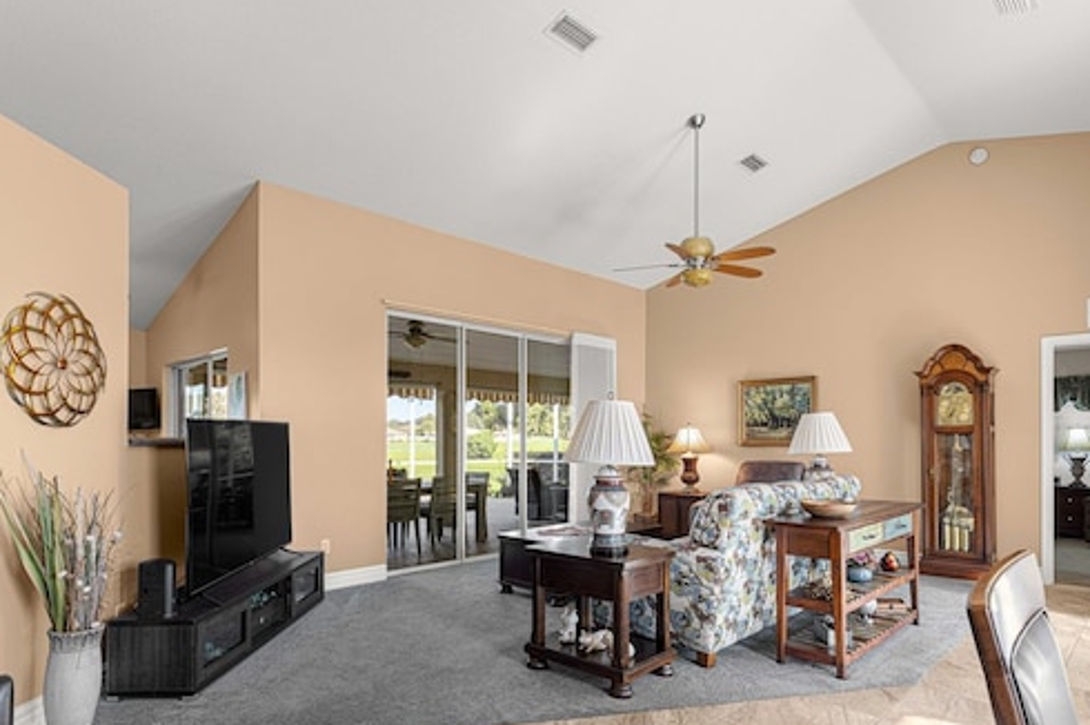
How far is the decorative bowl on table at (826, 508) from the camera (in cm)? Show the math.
Edge pixels: (802, 507), (857, 507)
Physical span ~ 28.7 cm
Span in pixels = 857 - 802 = 55 px
Focal length ~ 660 px
Distance = focal length * physical span / span in pixels = 660 * 28.7 / 55 = 344.4 cm
